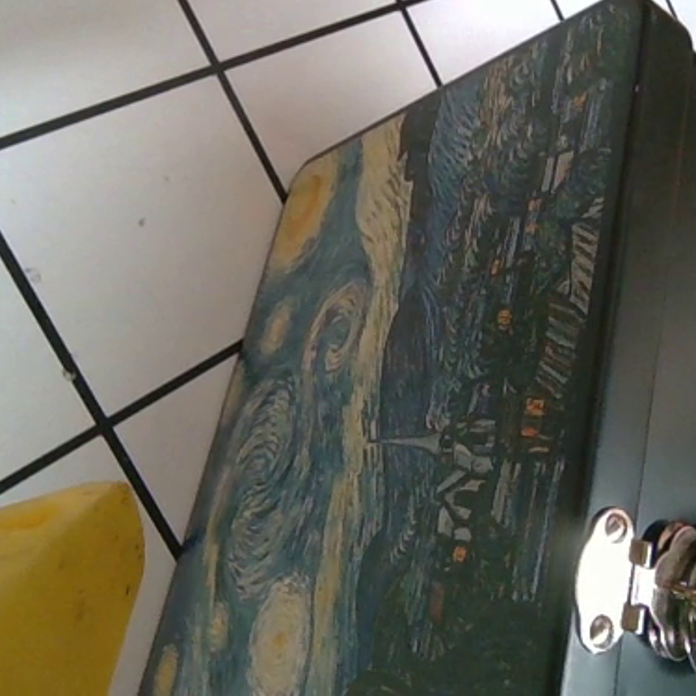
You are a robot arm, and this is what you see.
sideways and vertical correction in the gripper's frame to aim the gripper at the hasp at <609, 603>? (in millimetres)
Right by 31 mm; down by 36 mm.
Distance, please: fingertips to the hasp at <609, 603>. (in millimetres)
Approx. 50 mm.
